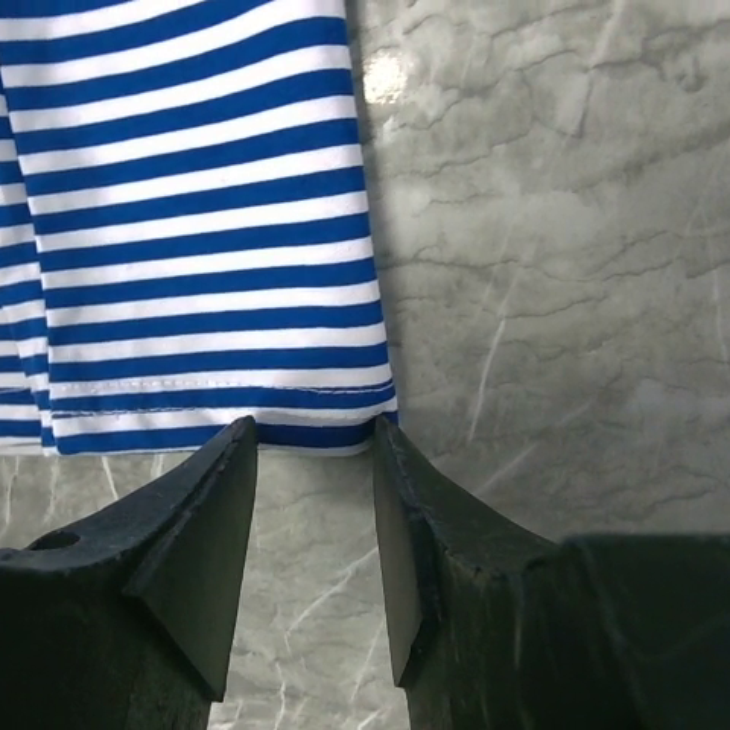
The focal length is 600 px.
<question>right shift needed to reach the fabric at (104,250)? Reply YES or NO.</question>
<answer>NO</answer>
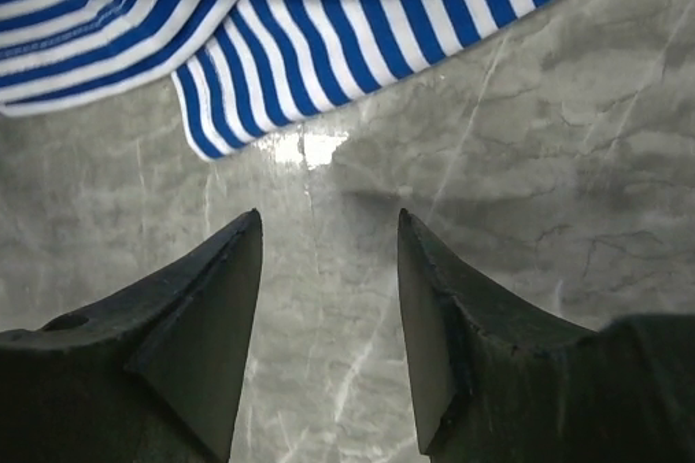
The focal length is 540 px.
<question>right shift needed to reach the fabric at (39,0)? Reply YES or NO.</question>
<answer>NO</answer>
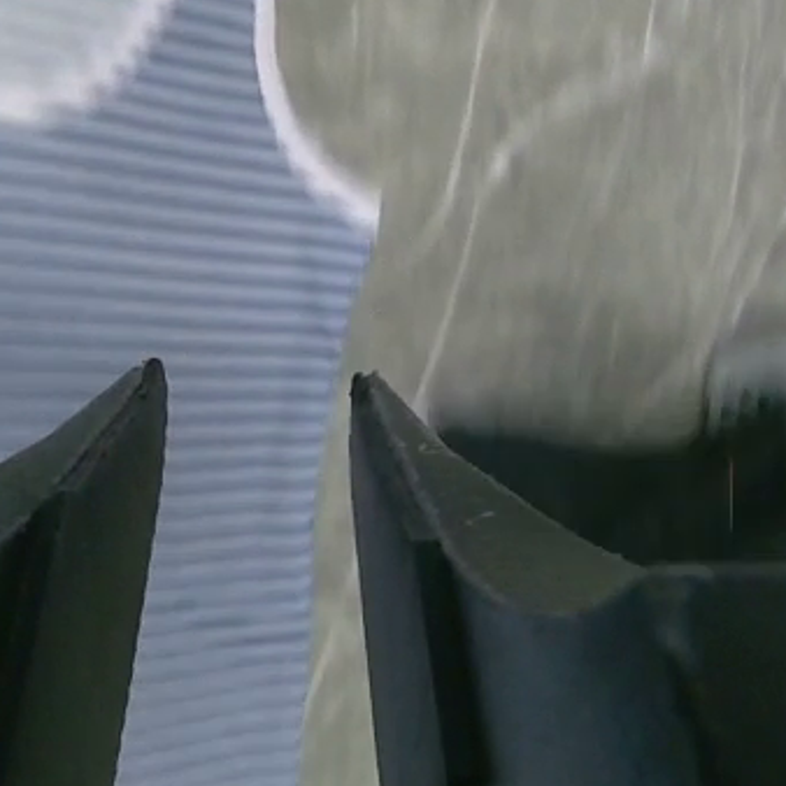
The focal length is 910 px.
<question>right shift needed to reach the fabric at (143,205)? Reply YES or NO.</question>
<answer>NO</answer>
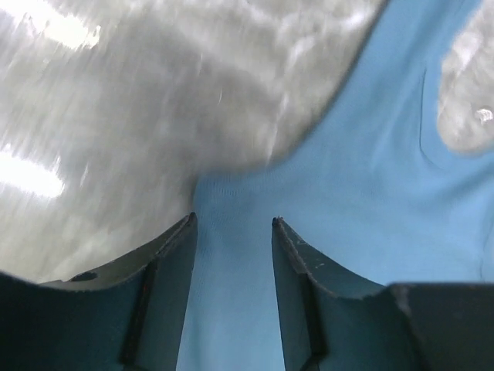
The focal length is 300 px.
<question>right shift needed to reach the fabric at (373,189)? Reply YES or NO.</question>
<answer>YES</answer>
